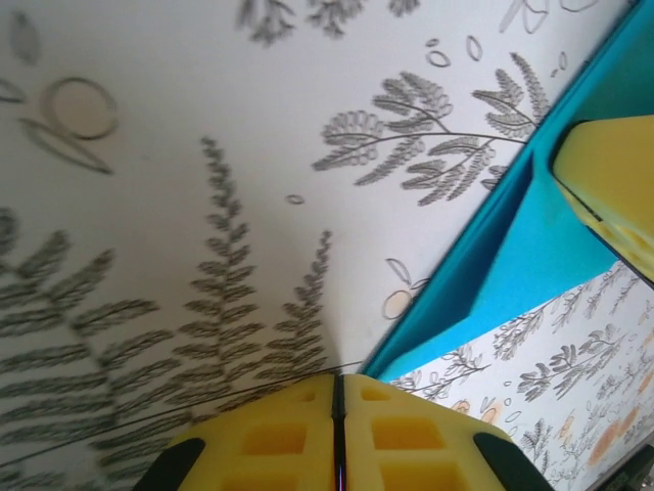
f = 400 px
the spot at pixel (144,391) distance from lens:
6.7 centimetres
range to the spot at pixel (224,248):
6.6 centimetres
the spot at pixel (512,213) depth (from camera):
10.9 centimetres
